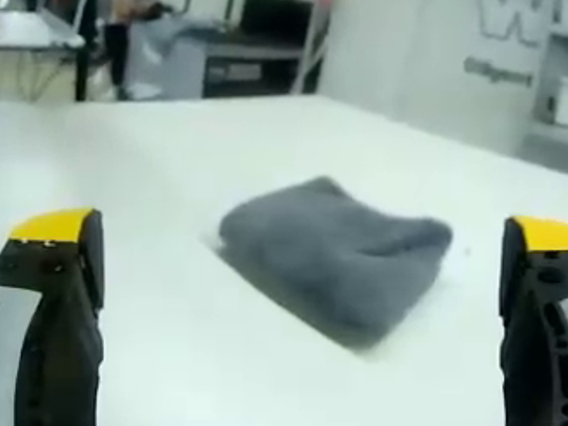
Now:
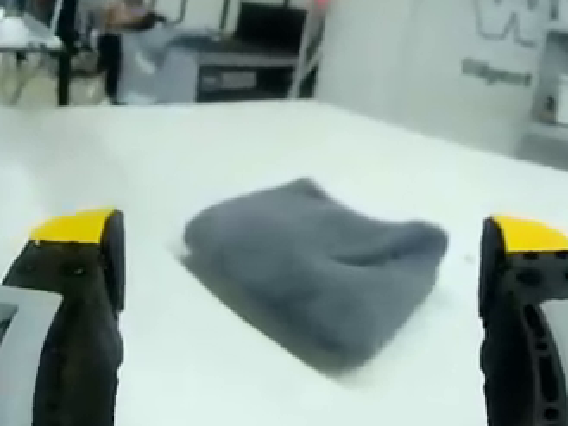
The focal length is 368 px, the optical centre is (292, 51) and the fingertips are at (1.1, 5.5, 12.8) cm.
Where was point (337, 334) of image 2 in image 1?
[359, 314]
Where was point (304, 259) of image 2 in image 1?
[330, 251]
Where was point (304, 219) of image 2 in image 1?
[329, 215]
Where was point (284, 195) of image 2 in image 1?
[308, 193]
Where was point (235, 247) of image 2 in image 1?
[271, 240]
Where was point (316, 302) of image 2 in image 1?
[341, 288]
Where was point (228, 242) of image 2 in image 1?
[264, 235]
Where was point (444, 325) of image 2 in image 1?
[447, 308]
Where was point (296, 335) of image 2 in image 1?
[324, 316]
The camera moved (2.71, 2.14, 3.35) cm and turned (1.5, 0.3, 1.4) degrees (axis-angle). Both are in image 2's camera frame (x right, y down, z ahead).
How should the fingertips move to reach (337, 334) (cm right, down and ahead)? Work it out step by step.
Same point in image 1: (359, 314)
Lens distortion: too large to triangulate
Depth by eye ≈ 19.0 cm
Right of the camera ≈ 3.0 cm
Down from the camera ≈ 18.9 cm
From the fingertips = (right, down, depth) − fingertips = (3.0, 18.9, 19.0) − (1.1, 5.5, 12.8) = (1.9, 13.4, 6.2) cm
If I closed now, would that point be between the fingertips? no
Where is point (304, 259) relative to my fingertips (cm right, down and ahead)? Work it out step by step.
Same point in image 1: (330, 251)
Lens distortion: too large to triangulate
Depth by eye ≈ 26.0 cm
Right of the camera ≈ 1.0 cm
Down from the camera ≈ 16.6 cm
From the fingertips = (right, down, depth) − fingertips = (1.0, 16.6, 26.0) − (1.1, 5.5, 12.8) = (-0.1, 11.1, 13.2) cm
If I closed now, would that point be between the fingertips? no
